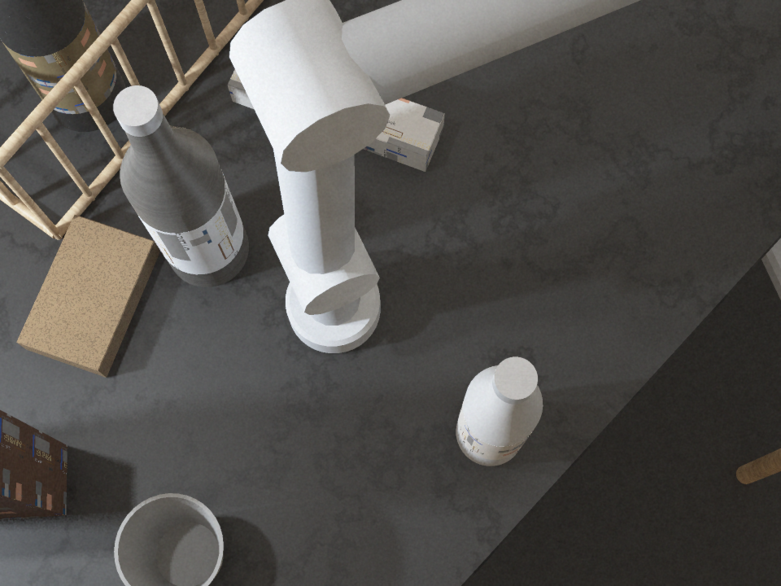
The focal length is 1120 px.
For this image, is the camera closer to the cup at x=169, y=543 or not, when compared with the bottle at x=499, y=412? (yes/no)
No

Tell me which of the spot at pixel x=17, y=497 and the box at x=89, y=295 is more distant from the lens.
The box at x=89, y=295 is the farther one.

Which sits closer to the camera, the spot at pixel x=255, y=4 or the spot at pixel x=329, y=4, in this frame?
Looks like the spot at pixel x=329, y=4.

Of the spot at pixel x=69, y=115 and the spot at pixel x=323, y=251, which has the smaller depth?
That would be the spot at pixel x=323, y=251.

